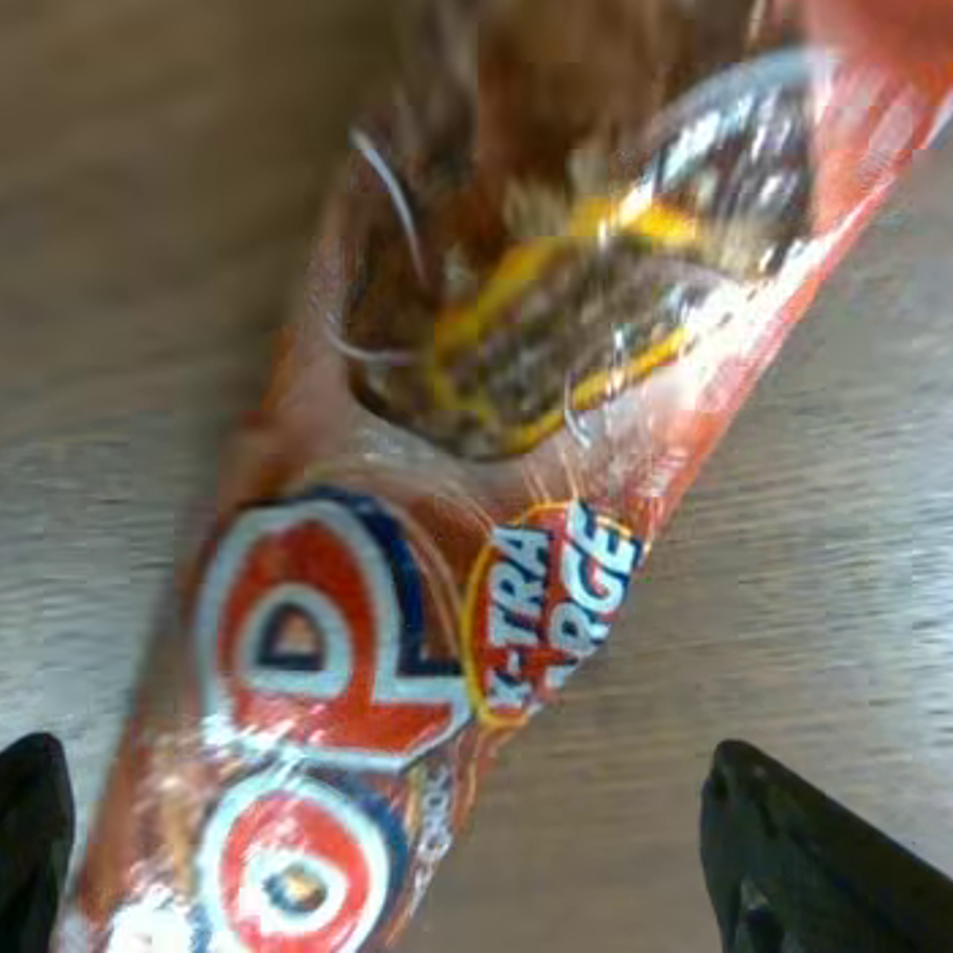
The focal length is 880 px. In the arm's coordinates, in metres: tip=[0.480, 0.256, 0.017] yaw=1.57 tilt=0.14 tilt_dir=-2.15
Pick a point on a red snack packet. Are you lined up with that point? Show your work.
Red snack packet: pixel (642, 139)
Spot straight below the gripper: (389, 740)
Gap right in the picture ≈ 0.023 m
Gap up in the picture ≈ 0.065 m
Picture right, in the arm's axes = (cos(yaw), sin(yaw)) = (cos(1.57), sin(1.57)) = (0.001, 1.000)
Picture up, in the arm's axes = (-sin(yaw), cos(yaw)) = (-1.000, 0.001)
Move = gap right × picture right + gap up × picture up = 0.023 × (0.001, 1.000) + 0.065 × (-1.000, 0.001) = (-0.065, 0.023) m
Target = tip + move = (0.480, 0.256) + (-0.065, 0.023) = (0.415, 0.279) m
Length of the move = √((-0.065)² + 0.023²) = 0.069 m
Lined up (within 0.02 m)? 0.069 ≥ 0.02, so no
